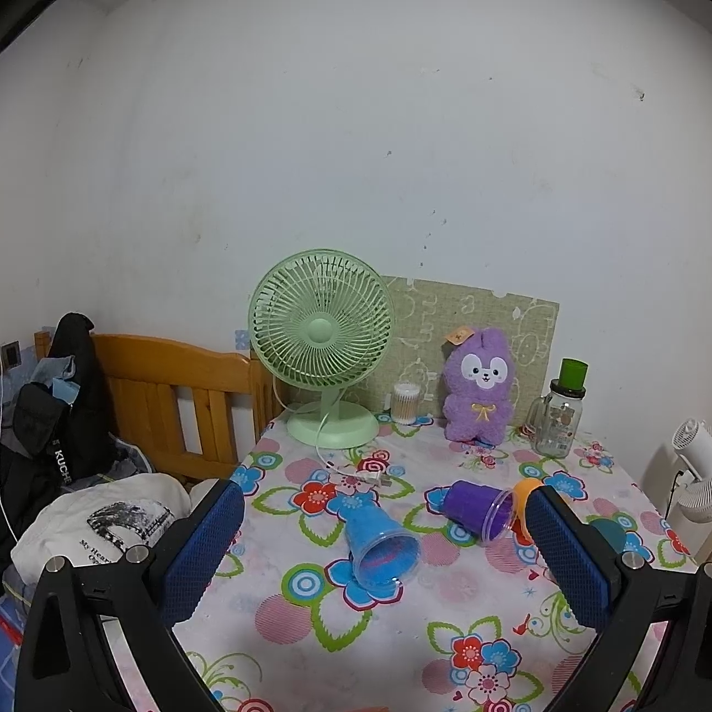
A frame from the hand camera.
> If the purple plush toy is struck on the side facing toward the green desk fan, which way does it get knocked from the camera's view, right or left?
Right.
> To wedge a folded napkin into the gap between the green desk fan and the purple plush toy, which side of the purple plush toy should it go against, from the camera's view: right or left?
Left.
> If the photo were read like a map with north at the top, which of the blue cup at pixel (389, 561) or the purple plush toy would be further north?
The purple plush toy.
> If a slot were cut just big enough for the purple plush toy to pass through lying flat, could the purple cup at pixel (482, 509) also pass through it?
Yes.
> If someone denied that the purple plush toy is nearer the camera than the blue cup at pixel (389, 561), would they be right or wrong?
Right.
